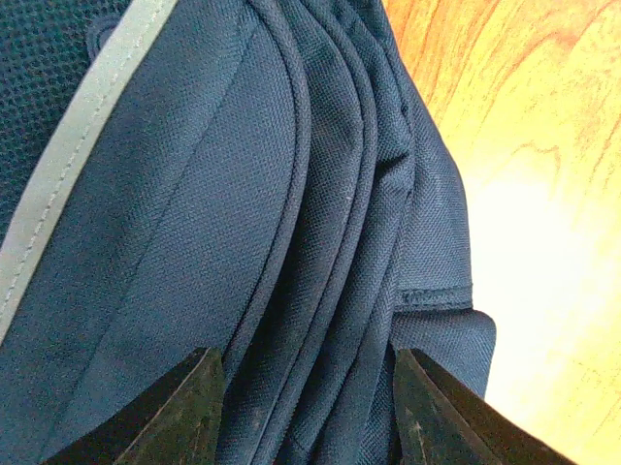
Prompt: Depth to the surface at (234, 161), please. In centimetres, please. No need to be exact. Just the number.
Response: 10

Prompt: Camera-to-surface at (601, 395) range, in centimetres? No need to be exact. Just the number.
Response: 16

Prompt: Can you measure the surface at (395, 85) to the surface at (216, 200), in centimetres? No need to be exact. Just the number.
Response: 7

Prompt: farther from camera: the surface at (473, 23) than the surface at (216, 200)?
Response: yes

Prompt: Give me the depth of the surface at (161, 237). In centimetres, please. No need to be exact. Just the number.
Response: 10

